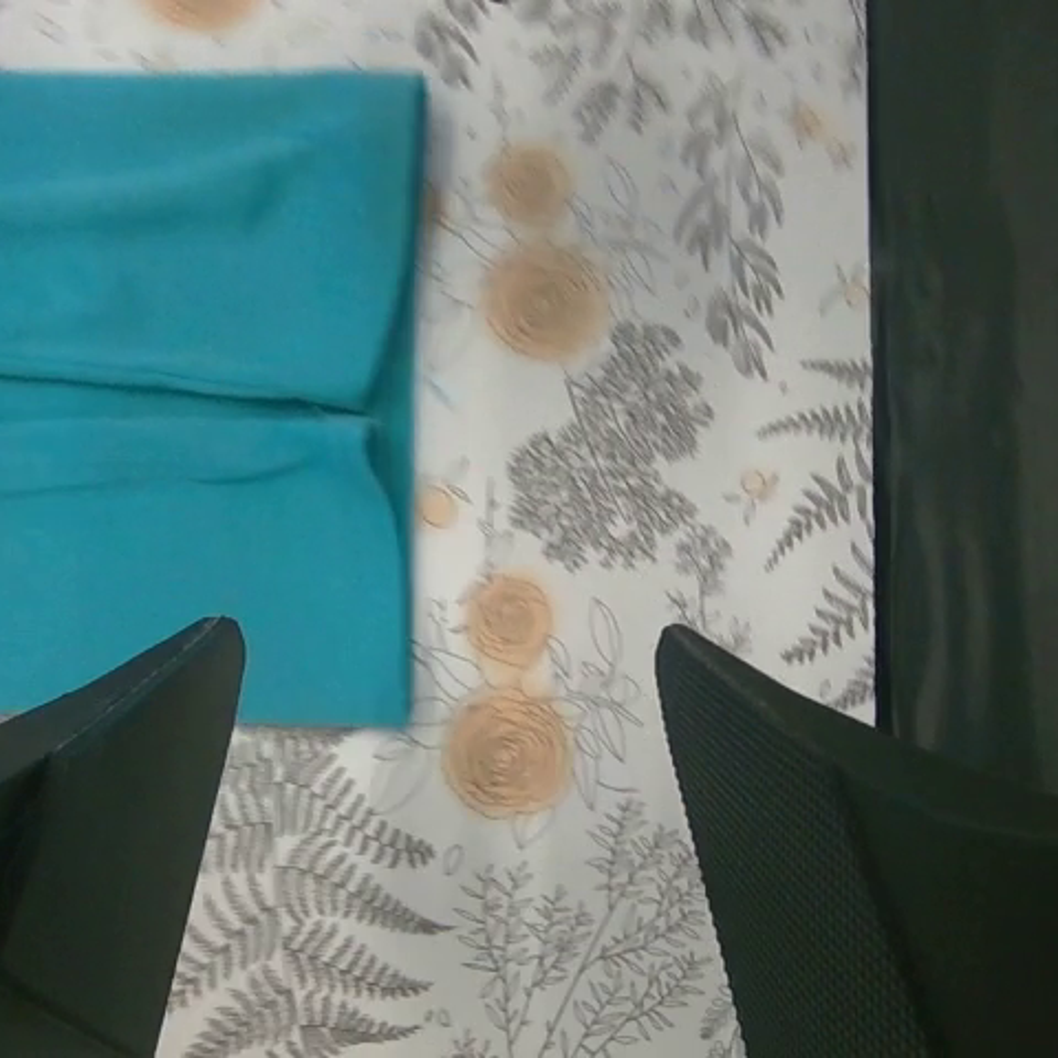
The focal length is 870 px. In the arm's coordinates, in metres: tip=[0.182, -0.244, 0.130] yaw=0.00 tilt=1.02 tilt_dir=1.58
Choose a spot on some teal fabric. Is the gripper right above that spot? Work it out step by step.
Teal fabric: at (87, 318)
Spot straight below the gripper: (453, 650)
Error right in the picture ≈ -0.119 m
Error up in the picture ≈ 0.105 m
Picture right, in the arm's axes = (cos(yaw), sin(yaw)) = (cos(0.00), sin(0.00)) = (1.000, 0.000)
Picture up, in the arm's axes = (-sin(yaw), cos(yaw)) = (0.000, 1.000)
Move = error right * picture right + error up * picture up = -0.119 * (1.000, 0.000) + 0.105 * (0.000, 1.000) = (-0.119, 0.105) m
Goal = tip + move = (0.182, -0.244) + (-0.119, 0.105) = (0.063, -0.139) m
Distance to move = sqrt((-0.119)^2 + 0.105^2) = 0.159 m
Lined up (within 0.02 m)? 0.159 >= 0.02, so no
